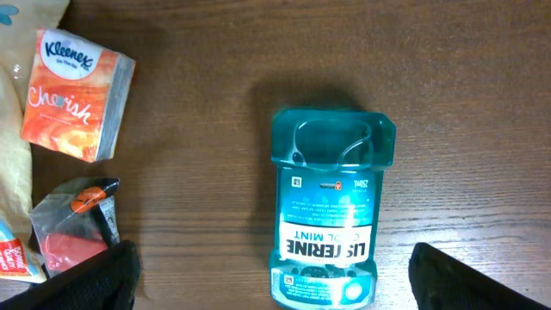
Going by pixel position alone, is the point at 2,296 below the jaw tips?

Yes.

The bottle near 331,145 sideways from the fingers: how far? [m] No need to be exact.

0.03 metres right.

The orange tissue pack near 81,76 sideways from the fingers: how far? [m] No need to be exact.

0.12 metres left.

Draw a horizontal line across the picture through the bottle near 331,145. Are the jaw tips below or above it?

Below.

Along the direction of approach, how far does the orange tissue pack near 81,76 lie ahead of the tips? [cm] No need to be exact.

10 centimetres.

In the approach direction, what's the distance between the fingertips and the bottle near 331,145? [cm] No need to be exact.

8 centimetres.

